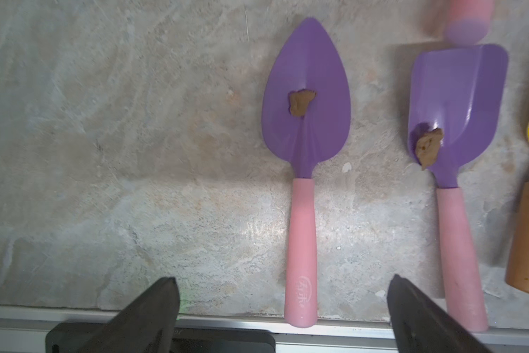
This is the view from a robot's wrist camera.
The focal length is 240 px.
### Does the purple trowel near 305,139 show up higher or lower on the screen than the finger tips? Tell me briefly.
The purple trowel near 305,139 is higher in the picture.

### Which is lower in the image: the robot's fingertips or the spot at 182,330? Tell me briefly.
In the image, the spot at 182,330 appears lower than the robot's fingertips.

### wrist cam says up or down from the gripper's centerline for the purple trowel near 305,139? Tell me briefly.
Up, toward the purple trowel near 305,139.

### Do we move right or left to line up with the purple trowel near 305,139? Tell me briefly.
I'm going with right.

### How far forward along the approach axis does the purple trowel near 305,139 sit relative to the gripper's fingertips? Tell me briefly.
About 11.1 centimeters, forward only.

